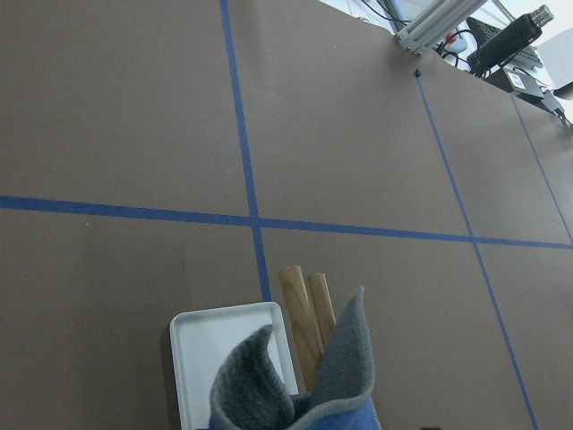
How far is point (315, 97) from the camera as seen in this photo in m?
0.568

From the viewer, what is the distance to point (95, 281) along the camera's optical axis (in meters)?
0.318

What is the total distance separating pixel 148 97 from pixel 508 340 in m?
0.580

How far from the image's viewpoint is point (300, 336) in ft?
0.833

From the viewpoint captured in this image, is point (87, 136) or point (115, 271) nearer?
point (115, 271)

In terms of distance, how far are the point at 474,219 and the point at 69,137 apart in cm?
59.9

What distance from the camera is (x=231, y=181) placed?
43.0 cm

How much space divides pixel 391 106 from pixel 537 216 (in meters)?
0.413

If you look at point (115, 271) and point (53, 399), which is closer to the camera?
point (53, 399)

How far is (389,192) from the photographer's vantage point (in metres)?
0.580

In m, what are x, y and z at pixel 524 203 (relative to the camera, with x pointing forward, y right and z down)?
(0.823, 0.469, -0.027)

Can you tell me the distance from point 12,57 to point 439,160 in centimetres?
59.7

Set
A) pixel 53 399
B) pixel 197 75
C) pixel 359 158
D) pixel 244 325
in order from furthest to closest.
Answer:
1. pixel 359 158
2. pixel 197 75
3. pixel 244 325
4. pixel 53 399

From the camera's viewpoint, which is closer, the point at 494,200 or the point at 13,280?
the point at 13,280

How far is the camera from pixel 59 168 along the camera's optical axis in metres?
0.335

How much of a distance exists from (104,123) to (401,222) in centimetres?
38.6

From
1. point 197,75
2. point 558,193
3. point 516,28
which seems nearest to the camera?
point 197,75

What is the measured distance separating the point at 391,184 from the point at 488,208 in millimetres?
249

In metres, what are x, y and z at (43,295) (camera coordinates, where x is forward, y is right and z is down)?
(0.295, -0.173, 0.055)

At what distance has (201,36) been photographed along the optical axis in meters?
0.488

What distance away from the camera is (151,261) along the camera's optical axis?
349 millimetres

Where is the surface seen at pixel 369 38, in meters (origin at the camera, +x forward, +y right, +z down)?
(0.721, 0.143, -0.311)

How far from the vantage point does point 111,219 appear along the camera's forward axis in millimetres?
344
